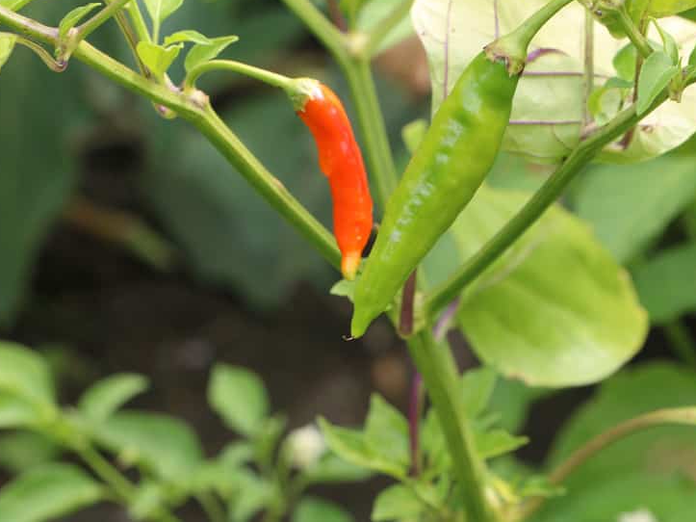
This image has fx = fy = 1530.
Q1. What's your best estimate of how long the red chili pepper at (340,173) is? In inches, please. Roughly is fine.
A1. Approximately 2 inches.

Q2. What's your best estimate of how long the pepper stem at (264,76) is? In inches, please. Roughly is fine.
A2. Approximately 1 inch.

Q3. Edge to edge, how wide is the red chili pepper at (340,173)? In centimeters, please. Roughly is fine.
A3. Approximately 1 centimeter.

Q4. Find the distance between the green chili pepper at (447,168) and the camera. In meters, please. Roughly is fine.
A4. Approximately 0.34 meters.

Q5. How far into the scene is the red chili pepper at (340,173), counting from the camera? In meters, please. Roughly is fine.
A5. Approximately 0.36 meters.

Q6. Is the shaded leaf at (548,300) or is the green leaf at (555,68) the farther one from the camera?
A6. The shaded leaf.

